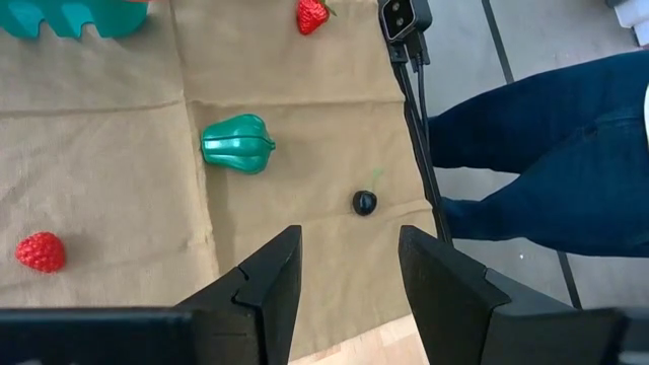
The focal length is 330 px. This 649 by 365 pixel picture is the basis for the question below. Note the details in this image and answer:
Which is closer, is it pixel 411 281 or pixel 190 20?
pixel 411 281

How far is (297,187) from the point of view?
1.001ft

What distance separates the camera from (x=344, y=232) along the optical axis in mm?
316

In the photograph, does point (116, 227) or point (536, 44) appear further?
point (536, 44)

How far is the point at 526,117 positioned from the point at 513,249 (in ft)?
3.758

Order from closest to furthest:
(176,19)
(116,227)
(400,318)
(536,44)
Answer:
(116,227) → (176,19) → (400,318) → (536,44)

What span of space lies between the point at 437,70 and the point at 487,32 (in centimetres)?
51.8

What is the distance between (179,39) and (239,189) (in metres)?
0.143

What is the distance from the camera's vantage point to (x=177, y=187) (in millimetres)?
264

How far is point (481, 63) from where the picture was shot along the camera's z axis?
177.9cm

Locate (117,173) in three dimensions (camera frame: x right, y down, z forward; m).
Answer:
(-0.160, -0.009, 0.249)

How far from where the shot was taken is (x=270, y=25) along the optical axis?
0.327 meters

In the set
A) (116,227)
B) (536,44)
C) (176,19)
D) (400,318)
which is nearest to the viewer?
(116,227)

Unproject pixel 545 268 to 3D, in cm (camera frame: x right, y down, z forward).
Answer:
(105.6, 39.9, 157.3)

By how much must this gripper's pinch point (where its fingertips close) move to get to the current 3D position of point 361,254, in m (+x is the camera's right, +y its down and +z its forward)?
(0.024, 0.048, 0.210)

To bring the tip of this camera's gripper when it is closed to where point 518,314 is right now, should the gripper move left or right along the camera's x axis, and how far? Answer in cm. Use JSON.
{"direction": "right", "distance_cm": 2.2}

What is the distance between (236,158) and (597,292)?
84.29 inches

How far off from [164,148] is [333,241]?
0.546 ft

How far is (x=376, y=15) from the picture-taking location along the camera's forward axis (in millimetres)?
385

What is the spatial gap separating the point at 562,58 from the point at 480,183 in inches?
54.65

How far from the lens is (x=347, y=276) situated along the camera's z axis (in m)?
0.309

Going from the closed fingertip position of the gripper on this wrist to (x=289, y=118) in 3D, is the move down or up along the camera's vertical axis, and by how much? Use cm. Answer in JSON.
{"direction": "up", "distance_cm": 8.4}

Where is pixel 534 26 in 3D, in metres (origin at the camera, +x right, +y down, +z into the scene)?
(1.340, -1.021, 2.090)

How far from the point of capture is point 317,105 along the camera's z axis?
330 mm

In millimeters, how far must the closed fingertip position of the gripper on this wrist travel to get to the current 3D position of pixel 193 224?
193

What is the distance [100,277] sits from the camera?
0.761 feet

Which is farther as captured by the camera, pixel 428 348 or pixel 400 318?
pixel 400 318
